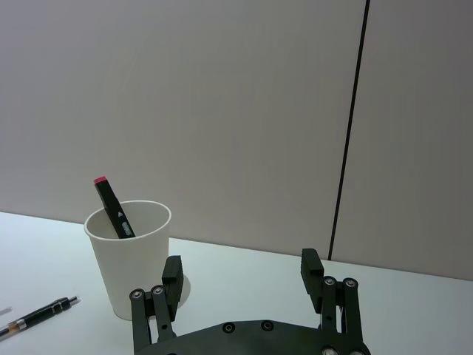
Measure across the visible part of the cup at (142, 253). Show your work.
True size ≈ 7.2 cm
Edge pixels: (100, 269), (167, 245)
Size in pixels = sqrt((167 - 100)^2 + (269 - 245)^2) = 71 px
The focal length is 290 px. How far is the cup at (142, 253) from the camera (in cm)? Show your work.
Depth = focal length * true size / size in pixels = 290 * 7.2 / 71 = 29.4 cm
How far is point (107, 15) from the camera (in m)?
0.383
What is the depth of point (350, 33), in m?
0.324
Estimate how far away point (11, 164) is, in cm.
51.5
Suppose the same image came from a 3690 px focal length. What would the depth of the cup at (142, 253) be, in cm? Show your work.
Depth = focal length * true size / size in pixels = 3690 * 7.2 / 71 = 374.2 cm
